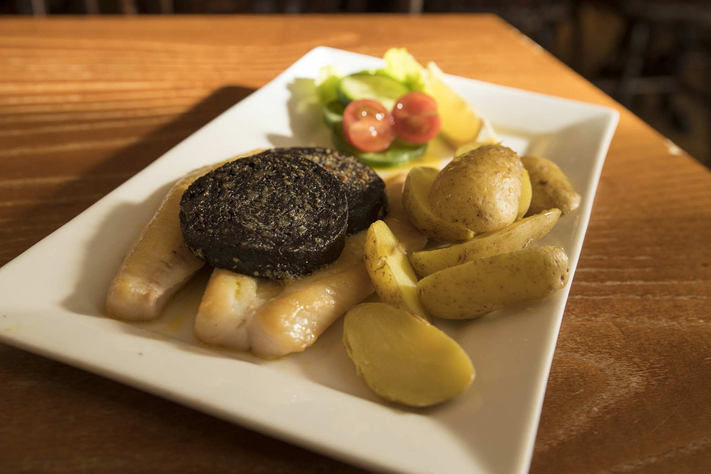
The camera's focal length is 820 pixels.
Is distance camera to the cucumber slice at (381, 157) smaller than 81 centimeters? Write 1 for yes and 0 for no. 1
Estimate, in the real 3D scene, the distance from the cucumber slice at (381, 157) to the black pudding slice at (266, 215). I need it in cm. 14.0 centimeters
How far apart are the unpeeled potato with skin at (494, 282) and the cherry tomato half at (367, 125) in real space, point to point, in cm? 16.7 centimeters
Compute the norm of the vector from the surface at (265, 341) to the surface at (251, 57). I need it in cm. 33.2 centimeters
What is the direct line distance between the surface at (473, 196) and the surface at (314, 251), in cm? 6.8 centimeters
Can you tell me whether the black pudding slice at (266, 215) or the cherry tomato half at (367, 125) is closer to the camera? the black pudding slice
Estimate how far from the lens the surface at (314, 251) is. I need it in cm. 31.4 centimeters
